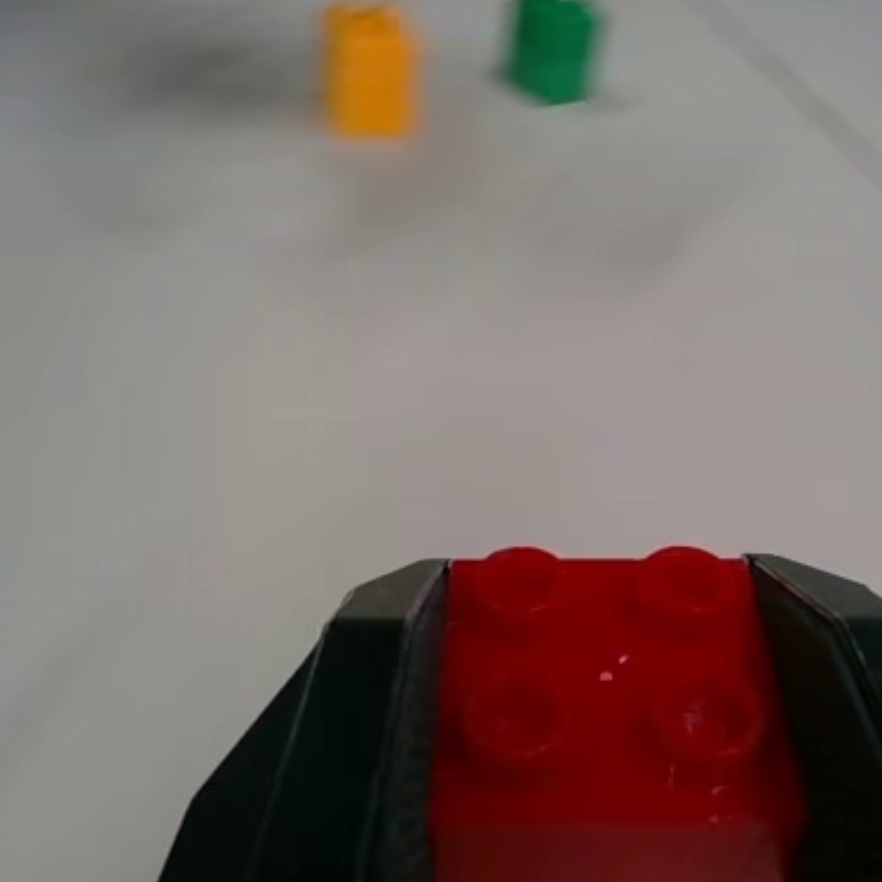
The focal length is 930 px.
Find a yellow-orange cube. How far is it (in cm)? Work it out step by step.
Pixel: (371, 69)
Edge pixels: (324, 71), (418, 71)
Size in pixels = 418 - 324 = 94 px
Physical size: about 3.4 cm
Depth = focal length * physical size / size in pixels = 930 * 3.4 / 94 = 33.6 cm
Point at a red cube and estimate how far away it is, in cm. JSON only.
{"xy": [606, 777], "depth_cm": 7.6}
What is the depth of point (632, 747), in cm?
7.8
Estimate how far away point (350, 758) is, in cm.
6.2
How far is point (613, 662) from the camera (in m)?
0.085
